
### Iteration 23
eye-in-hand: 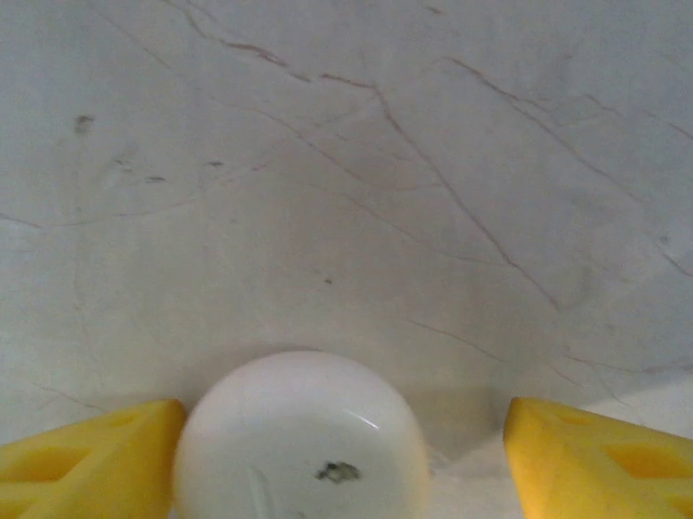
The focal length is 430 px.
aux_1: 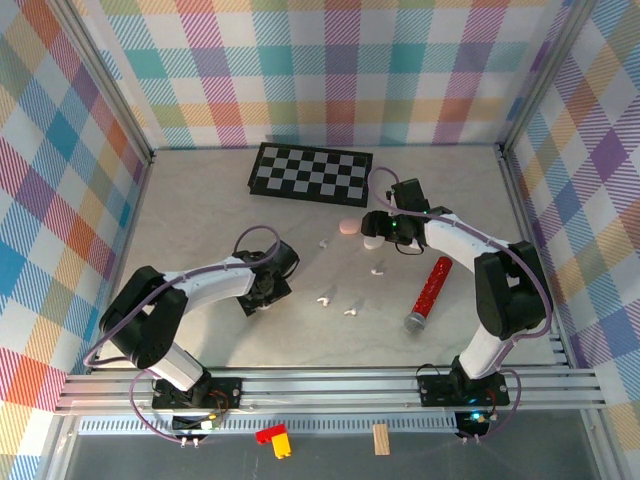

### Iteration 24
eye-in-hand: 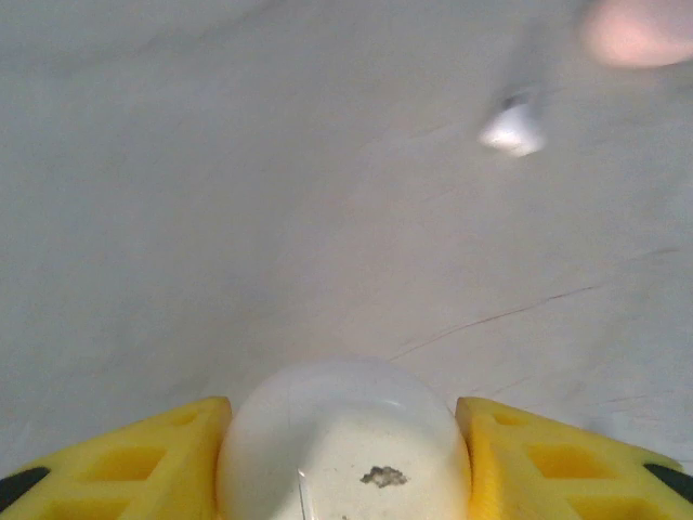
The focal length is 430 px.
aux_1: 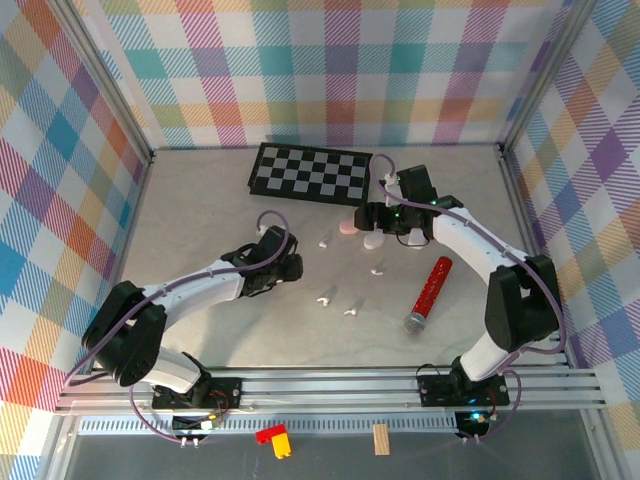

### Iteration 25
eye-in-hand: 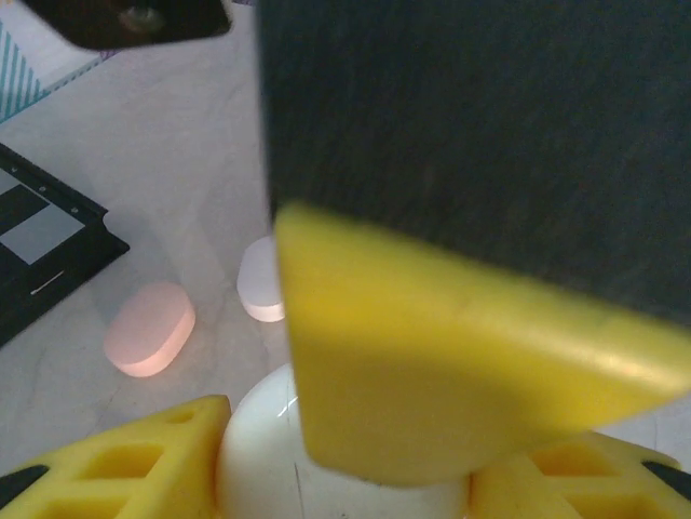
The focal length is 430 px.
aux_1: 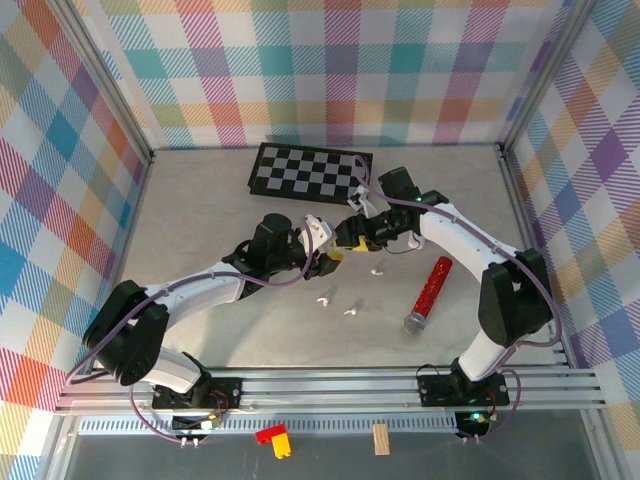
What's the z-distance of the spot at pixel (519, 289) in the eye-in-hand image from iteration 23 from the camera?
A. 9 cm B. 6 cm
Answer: A
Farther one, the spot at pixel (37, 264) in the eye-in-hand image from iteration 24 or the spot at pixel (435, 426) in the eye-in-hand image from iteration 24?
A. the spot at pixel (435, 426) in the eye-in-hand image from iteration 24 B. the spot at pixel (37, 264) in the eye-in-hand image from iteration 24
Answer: B
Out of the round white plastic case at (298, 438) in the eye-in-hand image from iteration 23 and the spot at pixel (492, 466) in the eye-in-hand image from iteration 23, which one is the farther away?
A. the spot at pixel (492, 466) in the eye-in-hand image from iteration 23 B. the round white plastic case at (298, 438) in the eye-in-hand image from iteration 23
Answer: A
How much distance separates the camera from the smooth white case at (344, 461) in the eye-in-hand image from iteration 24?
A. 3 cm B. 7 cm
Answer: B
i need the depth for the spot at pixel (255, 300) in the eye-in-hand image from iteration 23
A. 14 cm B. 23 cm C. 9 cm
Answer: C
